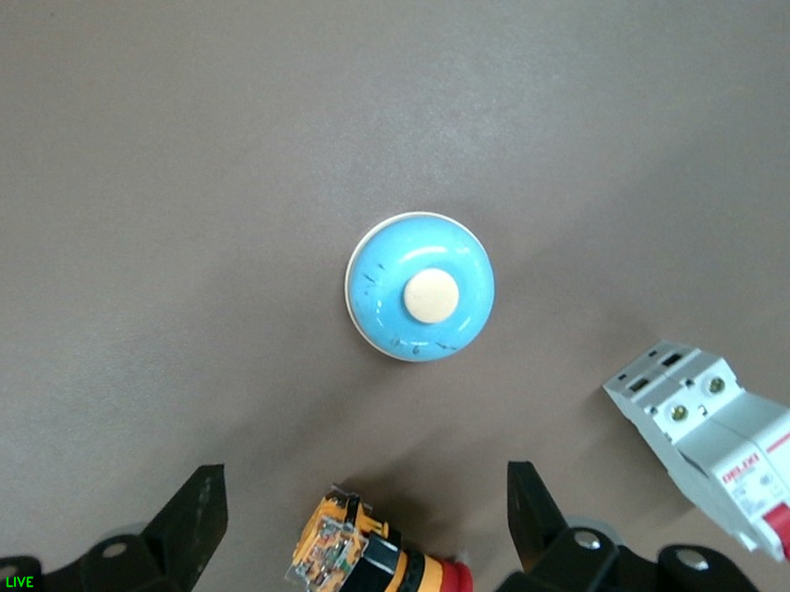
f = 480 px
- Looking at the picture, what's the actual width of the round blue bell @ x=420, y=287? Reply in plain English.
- I'd put it at 5.7 cm.
